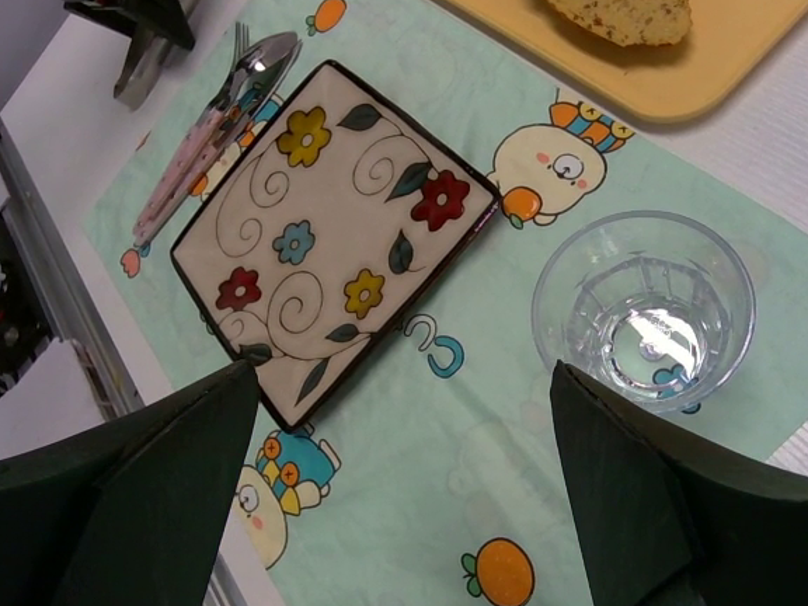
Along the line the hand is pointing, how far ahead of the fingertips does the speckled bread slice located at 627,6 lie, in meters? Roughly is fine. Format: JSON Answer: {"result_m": 0.26}
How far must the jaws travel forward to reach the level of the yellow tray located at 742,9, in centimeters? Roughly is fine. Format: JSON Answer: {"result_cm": 25}
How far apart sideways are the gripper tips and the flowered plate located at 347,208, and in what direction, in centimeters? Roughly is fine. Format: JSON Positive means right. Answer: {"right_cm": -5}
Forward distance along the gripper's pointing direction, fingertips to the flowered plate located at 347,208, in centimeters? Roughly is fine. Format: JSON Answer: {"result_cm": 23}
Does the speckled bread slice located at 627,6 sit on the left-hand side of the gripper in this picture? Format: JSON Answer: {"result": false}
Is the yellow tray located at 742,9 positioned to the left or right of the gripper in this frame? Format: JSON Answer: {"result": "right"}
